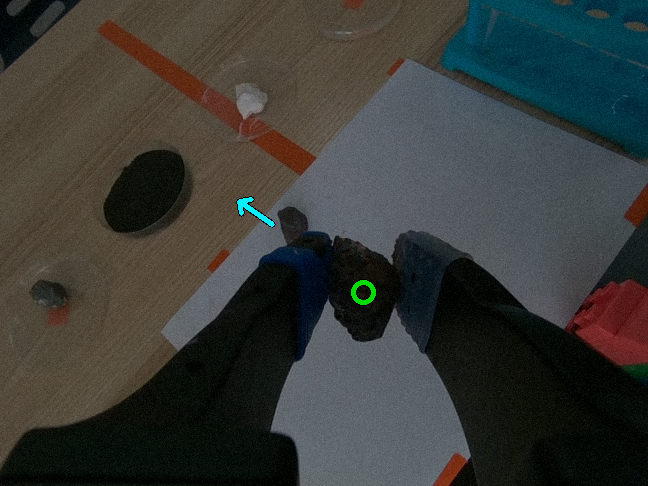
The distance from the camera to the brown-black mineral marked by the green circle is 13.9 centimetres.
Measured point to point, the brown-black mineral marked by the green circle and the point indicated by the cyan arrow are 20.7 centimetres apart.
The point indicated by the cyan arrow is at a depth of 32.0 centimetres.
